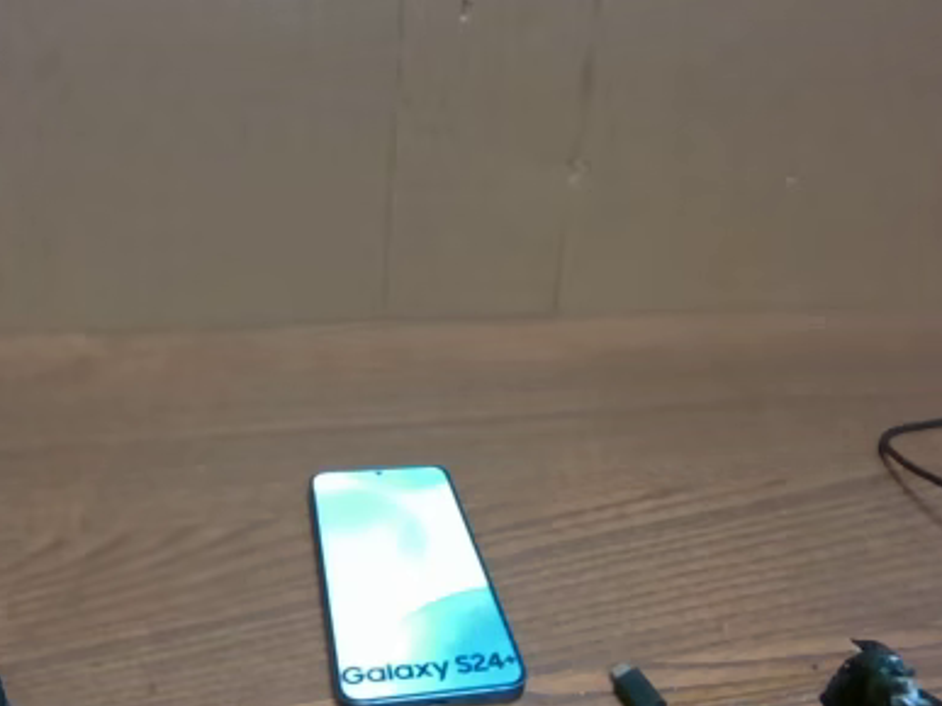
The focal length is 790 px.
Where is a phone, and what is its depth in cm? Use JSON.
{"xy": [427, 653], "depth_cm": 31.6}
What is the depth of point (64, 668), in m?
0.310
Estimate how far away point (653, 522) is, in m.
0.414
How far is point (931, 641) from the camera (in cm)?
34.8
